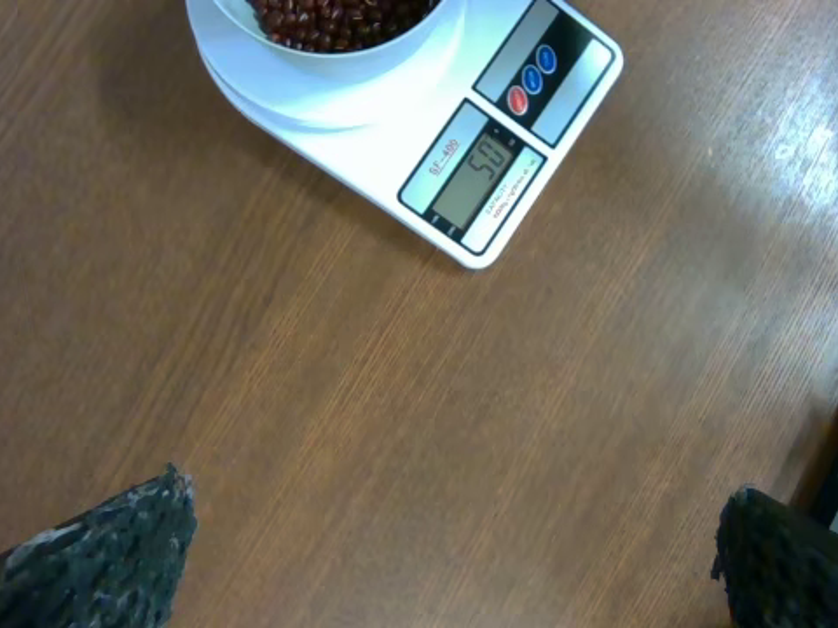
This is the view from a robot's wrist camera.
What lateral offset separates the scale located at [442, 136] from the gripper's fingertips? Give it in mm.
It comes to 12mm left.
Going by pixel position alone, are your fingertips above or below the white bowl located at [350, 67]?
In the 2D image, the fingertips are below the white bowl located at [350, 67].
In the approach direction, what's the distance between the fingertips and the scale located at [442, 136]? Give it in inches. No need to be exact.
Around 10in to go.
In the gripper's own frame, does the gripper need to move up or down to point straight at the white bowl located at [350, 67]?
The gripper should go up.
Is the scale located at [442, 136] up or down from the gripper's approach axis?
Shift up.
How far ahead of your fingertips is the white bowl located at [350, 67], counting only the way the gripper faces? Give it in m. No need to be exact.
0.20m more.
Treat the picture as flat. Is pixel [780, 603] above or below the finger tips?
In the picture, pixel [780, 603] is below the finger tips.
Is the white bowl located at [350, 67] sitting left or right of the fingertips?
left
